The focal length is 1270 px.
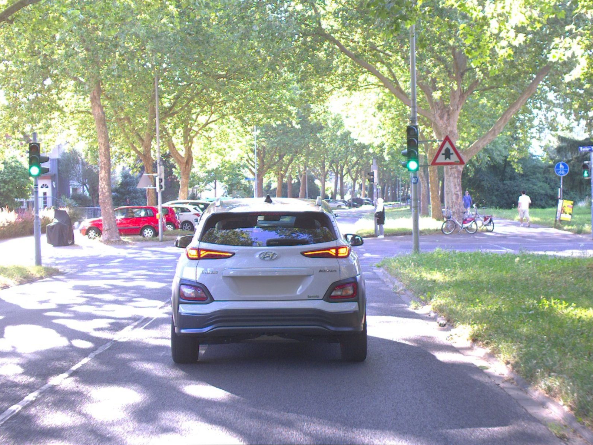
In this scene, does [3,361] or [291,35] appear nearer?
[3,361]

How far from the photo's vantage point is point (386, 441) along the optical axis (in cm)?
820

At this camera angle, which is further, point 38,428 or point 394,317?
point 394,317

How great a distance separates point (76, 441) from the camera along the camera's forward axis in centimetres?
820

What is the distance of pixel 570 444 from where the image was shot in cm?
796

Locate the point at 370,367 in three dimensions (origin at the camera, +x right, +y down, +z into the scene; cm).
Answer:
(66, 129, 1141)

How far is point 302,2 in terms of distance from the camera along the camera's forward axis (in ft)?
158

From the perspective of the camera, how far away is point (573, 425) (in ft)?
28.1

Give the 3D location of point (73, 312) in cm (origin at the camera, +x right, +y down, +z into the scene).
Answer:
(-326, 131, 1856)

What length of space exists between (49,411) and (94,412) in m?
0.43

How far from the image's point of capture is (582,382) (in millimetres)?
9781

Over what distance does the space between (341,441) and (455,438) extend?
759 millimetres

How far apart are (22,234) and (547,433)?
54526 mm

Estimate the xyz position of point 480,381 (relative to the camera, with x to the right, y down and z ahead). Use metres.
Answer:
(1.55, 1.33, 10.72)

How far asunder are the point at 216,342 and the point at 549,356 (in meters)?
2.90

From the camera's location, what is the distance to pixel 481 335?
1327 cm

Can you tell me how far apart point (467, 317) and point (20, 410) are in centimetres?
689

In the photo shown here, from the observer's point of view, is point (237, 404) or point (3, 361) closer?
point (237, 404)

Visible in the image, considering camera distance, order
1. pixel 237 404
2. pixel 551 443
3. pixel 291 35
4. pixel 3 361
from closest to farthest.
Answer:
pixel 551 443, pixel 237 404, pixel 3 361, pixel 291 35

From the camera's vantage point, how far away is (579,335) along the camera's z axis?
12305mm

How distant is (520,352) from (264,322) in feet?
8.12

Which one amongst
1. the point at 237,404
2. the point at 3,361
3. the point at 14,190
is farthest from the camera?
the point at 14,190

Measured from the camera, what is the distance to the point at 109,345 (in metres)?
14.0
